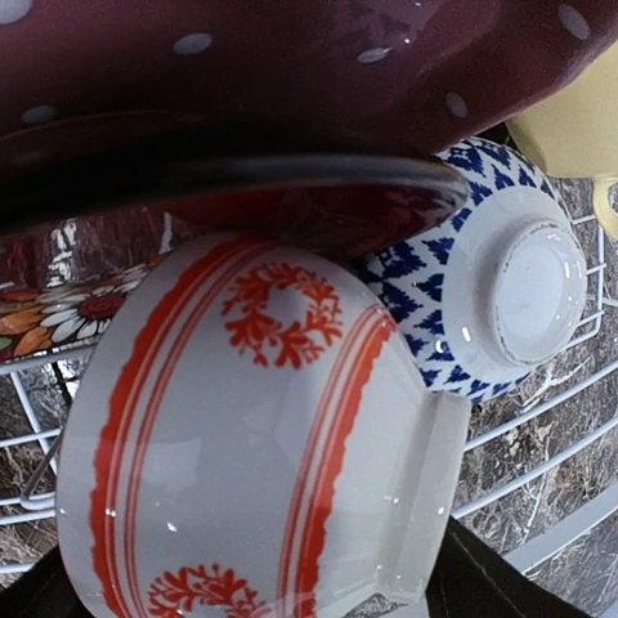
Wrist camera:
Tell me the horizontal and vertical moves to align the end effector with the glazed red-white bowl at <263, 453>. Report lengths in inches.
0.1in to the left, then 1.7in up.
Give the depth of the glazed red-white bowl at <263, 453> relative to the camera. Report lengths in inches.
About 2.4in.
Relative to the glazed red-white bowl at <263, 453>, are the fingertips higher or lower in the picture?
Lower.
